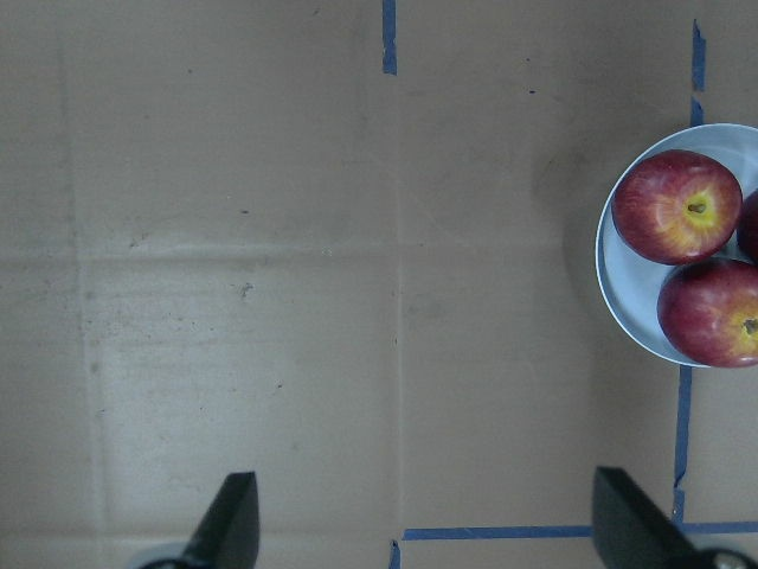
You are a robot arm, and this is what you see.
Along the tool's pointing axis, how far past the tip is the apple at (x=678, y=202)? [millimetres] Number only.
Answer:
209
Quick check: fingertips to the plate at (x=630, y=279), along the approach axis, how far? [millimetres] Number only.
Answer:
269
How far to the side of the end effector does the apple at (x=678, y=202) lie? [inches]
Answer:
7.0 to the right
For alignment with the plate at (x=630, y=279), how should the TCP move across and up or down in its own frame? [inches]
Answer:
7.0 to the right and 1.4 up
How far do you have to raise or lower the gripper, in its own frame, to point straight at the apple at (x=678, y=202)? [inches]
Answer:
3.6 up
